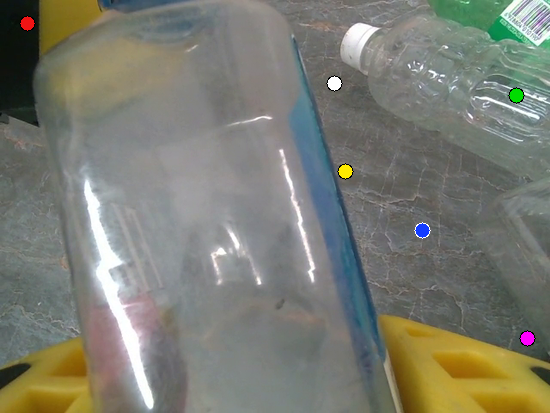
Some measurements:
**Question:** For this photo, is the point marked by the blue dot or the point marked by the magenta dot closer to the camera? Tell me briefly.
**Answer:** The point marked by the magenta dot is closer.

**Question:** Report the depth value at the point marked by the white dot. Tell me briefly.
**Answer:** Maybe 278mm.

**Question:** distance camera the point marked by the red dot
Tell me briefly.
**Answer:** Depth: 118mm.

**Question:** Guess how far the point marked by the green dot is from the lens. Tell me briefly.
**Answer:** Maybe 167mm.

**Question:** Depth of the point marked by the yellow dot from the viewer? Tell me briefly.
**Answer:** Somewhere near 240mm.

